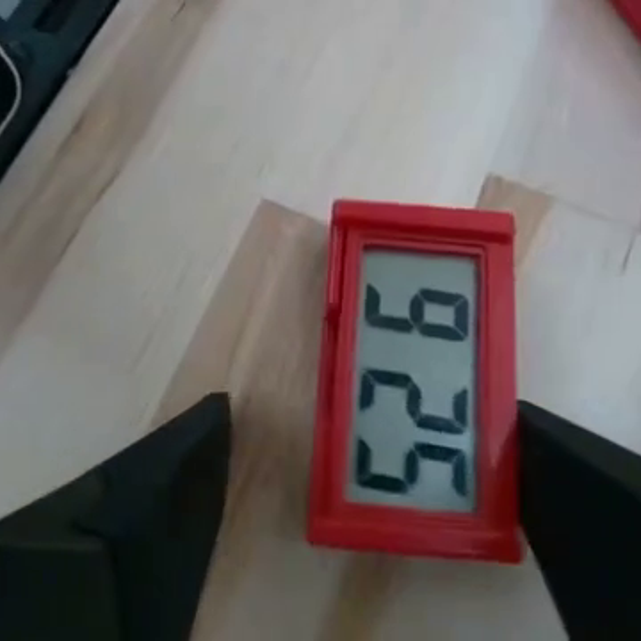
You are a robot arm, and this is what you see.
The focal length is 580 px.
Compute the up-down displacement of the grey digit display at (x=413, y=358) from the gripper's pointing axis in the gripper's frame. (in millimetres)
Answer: up: 14
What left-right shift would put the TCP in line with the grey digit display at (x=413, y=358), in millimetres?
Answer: right: 7
